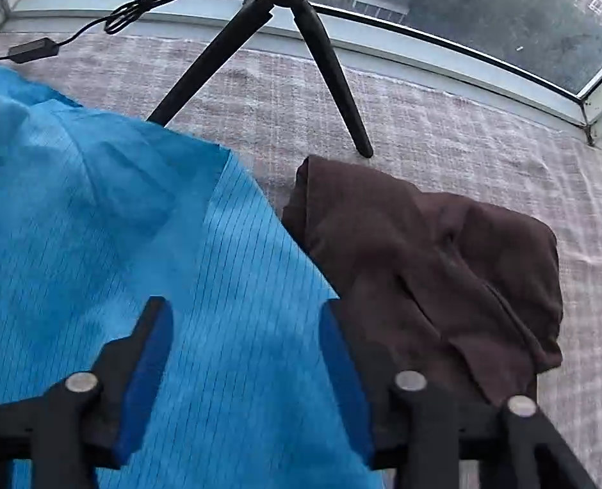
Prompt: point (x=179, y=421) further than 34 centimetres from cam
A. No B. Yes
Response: A.

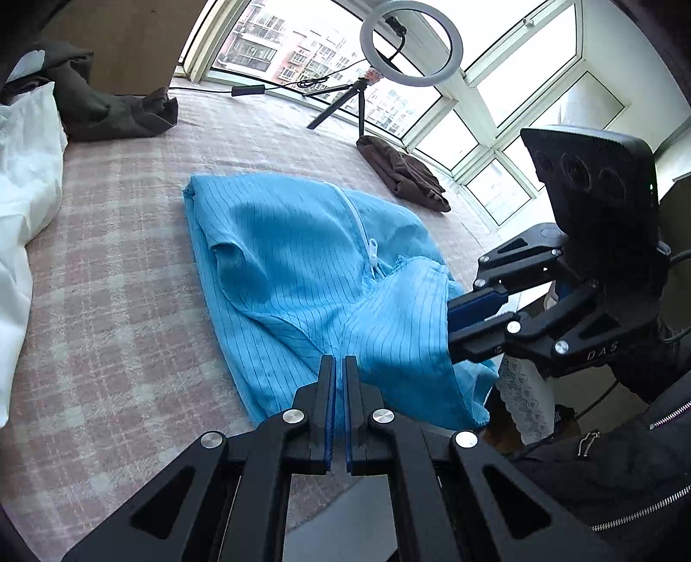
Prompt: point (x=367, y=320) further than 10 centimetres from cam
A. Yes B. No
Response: A.

